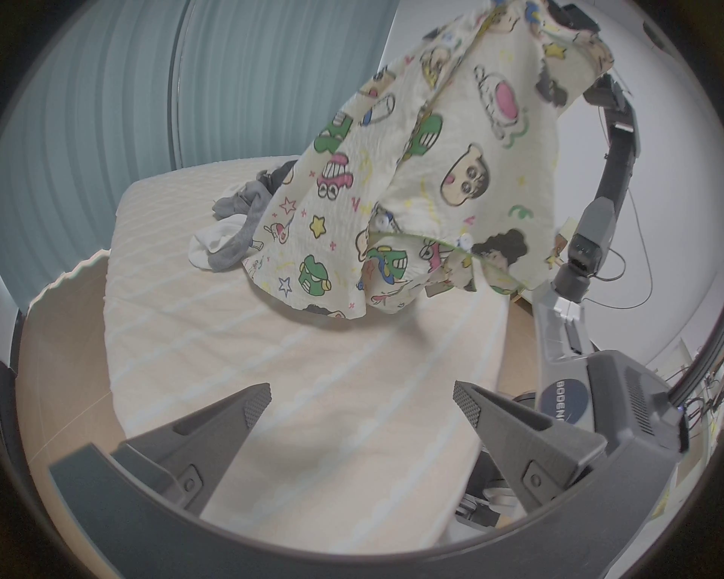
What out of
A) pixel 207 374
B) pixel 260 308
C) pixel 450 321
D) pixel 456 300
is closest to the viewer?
pixel 207 374

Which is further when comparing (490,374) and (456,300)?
(456,300)

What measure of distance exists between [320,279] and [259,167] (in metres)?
0.937

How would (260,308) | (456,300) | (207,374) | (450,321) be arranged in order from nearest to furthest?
(207,374), (260,308), (450,321), (456,300)

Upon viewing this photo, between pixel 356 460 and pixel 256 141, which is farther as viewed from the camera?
pixel 256 141

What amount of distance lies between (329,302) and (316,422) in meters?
0.138

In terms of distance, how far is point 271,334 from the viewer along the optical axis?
25.0 cm

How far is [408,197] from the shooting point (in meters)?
0.158

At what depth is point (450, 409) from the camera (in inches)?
8.85

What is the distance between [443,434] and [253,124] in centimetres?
174.2

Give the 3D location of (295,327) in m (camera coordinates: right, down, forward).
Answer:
(-0.094, 0.055, 0.267)

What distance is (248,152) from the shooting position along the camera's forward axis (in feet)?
3.595

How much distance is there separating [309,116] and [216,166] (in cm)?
98.1

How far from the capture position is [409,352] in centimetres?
28.0

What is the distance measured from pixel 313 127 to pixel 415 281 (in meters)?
1.833

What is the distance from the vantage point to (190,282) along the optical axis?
0.881 ft

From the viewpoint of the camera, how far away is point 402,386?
0.782 ft

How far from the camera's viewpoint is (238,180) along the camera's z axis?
0.626m

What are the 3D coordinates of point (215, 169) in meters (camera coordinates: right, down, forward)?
(-0.686, -0.560, 0.693)

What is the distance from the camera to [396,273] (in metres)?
0.195

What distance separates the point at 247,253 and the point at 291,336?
17.8cm

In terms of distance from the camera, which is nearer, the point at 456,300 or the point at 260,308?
the point at 260,308

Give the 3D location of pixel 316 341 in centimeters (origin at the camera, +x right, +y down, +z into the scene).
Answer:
(-6.1, 7.2, 26.0)
